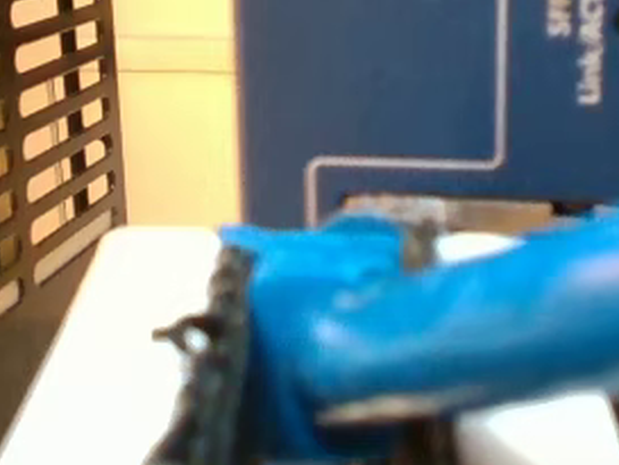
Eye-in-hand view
Is it more than 6 inches from the camera to the surface at (30, 386)? Reply YES or NO.
Answer: NO.
Can you tell if the blue network switch at (372, 5) is closer to the camera than the surface at (586, 447)? Reply YES or NO.
Answer: NO.
Find the distance between the surface at (239, 19) and the camera.
Answer: 4.6 inches.
How far off is the surface at (515, 30) from whoever took this picture?
Answer: 4.4 inches.
Can you measure the surface at (30, 386) to the surface at (586, 447)?
Answer: 1.4 inches.
